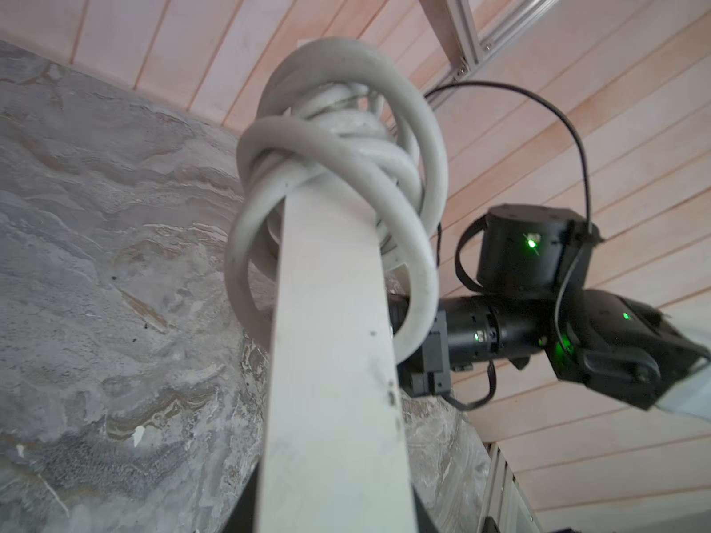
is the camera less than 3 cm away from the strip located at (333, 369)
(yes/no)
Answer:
no
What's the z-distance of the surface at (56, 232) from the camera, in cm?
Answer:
21.9 cm
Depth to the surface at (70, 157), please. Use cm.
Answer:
25.7 cm
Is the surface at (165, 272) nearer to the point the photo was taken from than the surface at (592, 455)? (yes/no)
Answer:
yes
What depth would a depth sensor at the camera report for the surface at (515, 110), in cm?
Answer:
67.6 cm
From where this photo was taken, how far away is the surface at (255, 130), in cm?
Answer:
8.2 cm
